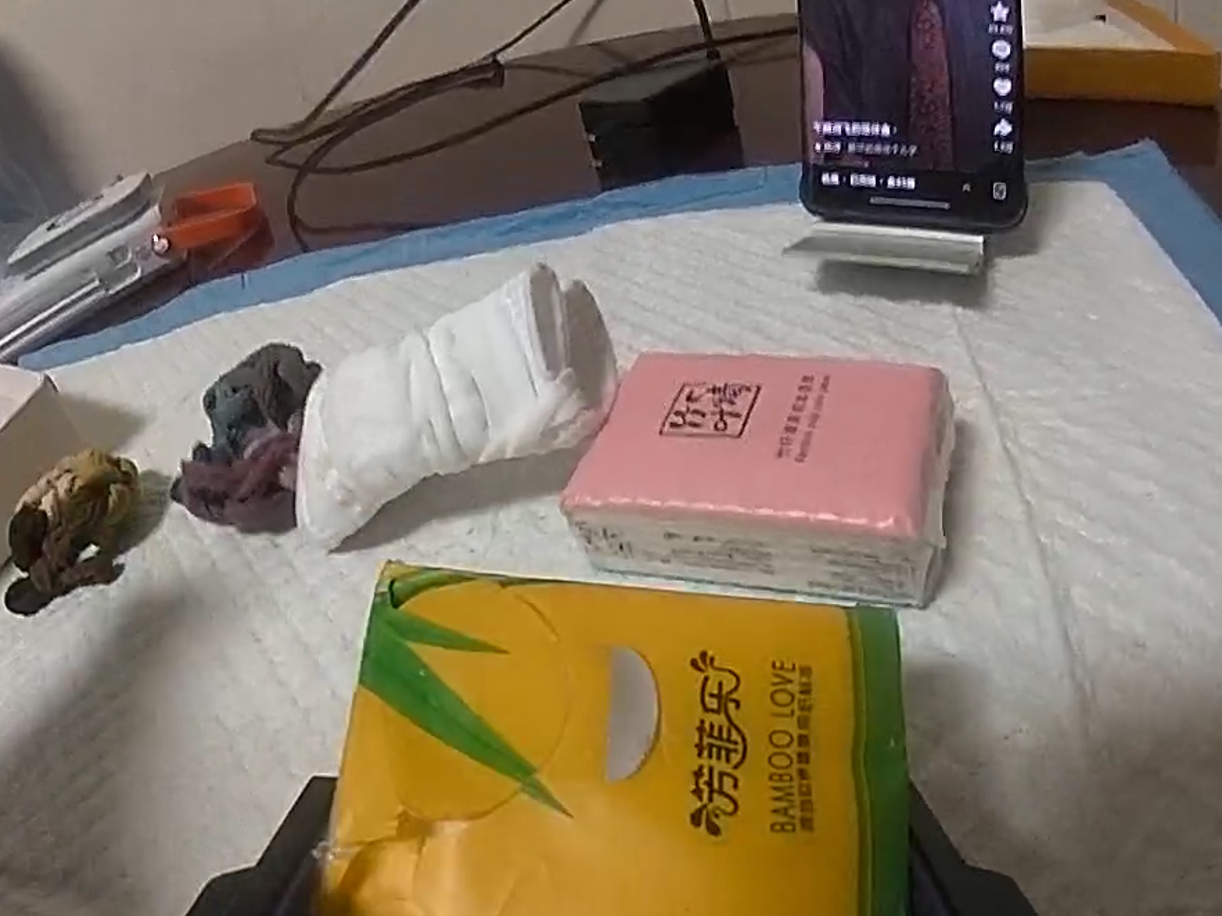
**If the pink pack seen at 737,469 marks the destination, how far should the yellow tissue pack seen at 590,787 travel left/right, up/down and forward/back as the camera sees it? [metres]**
right 0.026, up 0.044, forward 0.061

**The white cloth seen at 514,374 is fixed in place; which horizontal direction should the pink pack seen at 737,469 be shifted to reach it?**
left

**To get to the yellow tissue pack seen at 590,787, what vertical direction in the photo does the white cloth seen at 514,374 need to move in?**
down

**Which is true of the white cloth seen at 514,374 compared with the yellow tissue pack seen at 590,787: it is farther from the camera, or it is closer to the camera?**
farther

